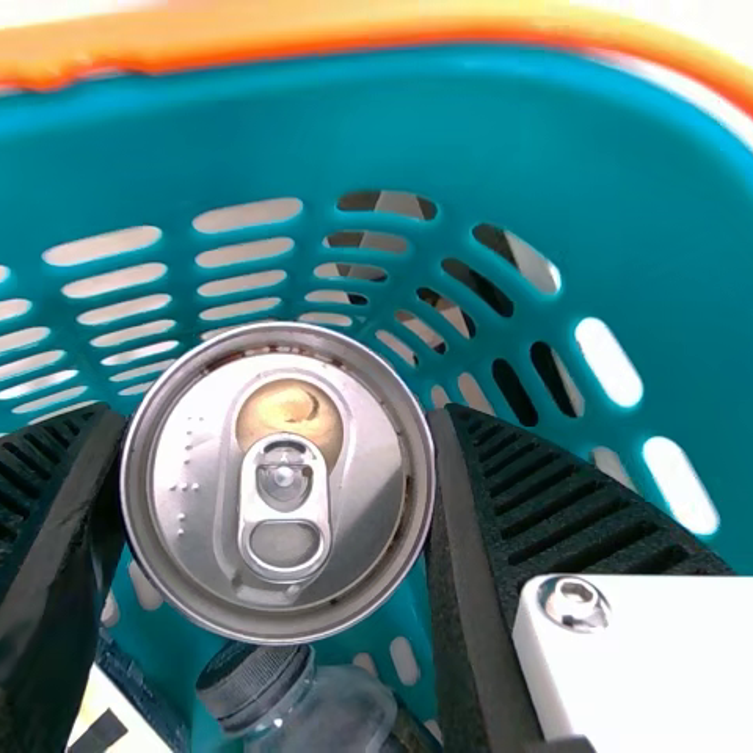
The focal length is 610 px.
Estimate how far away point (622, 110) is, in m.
0.110
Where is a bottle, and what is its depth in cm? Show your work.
Pixel: (284, 705)
Edge pixels: (200, 697), (396, 697)
Size in pixels = 396 - 200 = 196 px
Actual size ≈ 6.7 cm
Distance from the camera = focal length * actual size / size in pixels = 610 * 6.7 / 196 = 20.9 cm
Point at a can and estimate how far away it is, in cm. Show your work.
Pixel: (278, 487)
Edge pixels: (277, 323), (277, 642)
Size in pixels = 642 - 323 = 319 px
Actual size ≈ 5.6 cm
Distance from the camera = focal length * actual size / size in pixels = 610 * 5.6 / 319 = 10.7 cm
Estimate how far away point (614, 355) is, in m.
0.141
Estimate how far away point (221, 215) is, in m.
0.142
